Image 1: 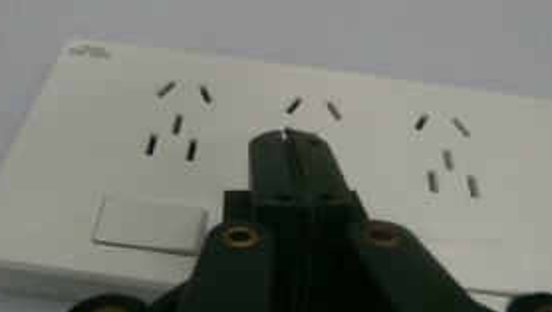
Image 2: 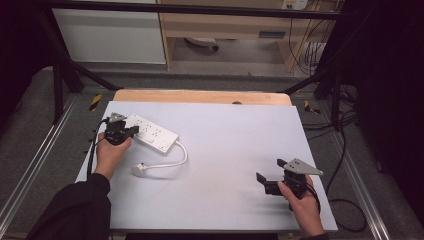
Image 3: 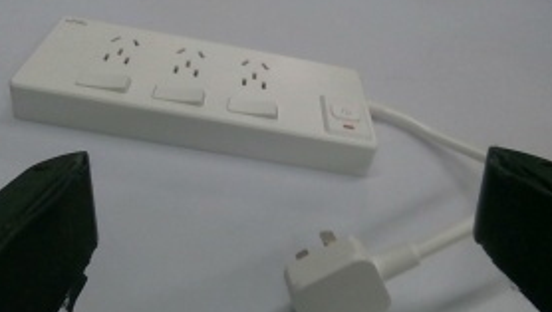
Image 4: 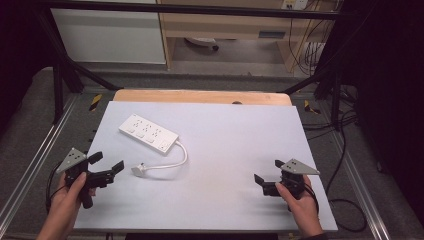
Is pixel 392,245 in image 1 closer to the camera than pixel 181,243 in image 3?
Yes

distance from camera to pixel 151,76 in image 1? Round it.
15 centimeters

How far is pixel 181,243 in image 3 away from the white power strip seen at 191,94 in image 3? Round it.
9 centimeters

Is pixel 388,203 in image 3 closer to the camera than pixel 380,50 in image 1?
No

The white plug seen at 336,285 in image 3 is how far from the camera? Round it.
17 centimeters

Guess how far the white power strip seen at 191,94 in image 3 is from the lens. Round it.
25 centimeters

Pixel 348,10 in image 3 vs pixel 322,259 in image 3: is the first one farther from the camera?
Yes

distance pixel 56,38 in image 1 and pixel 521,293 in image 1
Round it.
20 centimeters

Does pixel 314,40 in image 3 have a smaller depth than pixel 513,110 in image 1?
No

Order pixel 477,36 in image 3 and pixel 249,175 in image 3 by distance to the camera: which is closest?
Pixel 249,175 in image 3

